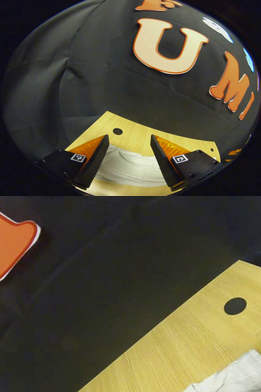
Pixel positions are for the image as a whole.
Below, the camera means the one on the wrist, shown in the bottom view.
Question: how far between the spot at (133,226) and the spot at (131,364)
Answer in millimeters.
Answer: 384 millimeters

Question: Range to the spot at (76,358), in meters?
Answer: The camera is 0.499 meters from the spot at (76,358).

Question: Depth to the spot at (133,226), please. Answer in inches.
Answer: The depth is 15.1 inches.

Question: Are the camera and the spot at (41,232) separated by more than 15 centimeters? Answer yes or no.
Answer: yes

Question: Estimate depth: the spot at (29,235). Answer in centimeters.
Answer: Maybe 31.8 centimeters.

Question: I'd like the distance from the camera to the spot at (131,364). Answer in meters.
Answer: It's about 0.490 meters away.

